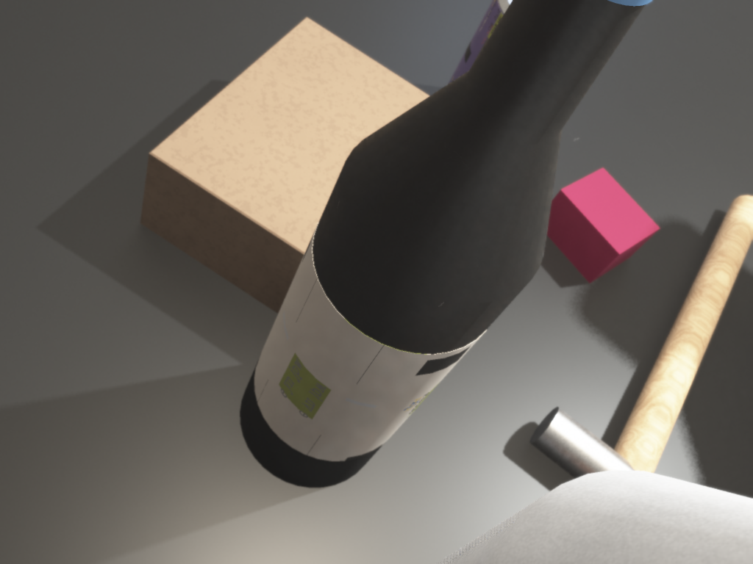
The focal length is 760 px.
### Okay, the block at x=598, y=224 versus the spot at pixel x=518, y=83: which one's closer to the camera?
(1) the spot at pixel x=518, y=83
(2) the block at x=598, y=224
1

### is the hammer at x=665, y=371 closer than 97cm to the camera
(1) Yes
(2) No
1

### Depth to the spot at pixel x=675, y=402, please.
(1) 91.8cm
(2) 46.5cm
2

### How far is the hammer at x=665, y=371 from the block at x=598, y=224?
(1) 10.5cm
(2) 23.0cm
1

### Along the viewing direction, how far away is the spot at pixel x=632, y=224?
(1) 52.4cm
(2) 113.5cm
1

